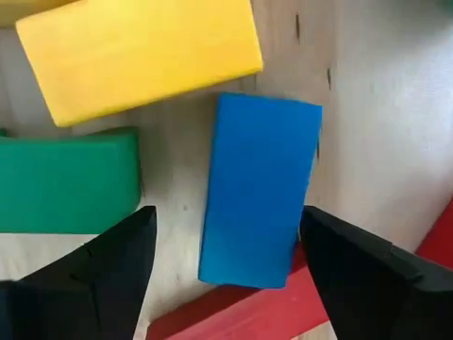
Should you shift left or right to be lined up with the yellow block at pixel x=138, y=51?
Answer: Left
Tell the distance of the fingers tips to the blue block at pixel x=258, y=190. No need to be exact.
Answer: 2 centimetres
